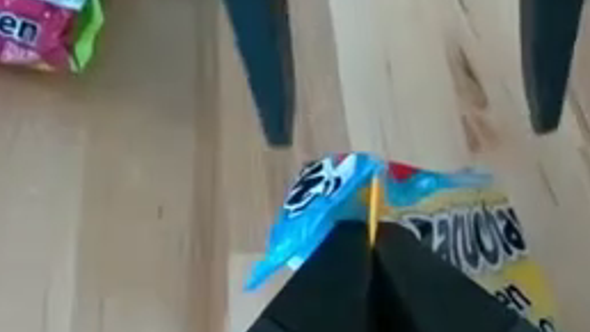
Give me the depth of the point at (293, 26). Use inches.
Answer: The depth is 11.0 inches.
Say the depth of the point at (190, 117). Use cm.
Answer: Somewhere near 25.0 centimeters.
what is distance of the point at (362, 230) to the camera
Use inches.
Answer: Depth: 4.1 inches.
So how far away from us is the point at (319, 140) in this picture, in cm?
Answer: Looks like 25.5 centimeters.
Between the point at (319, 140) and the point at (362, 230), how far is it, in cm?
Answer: ~15.3 centimeters
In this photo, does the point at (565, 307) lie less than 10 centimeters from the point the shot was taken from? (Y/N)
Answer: N
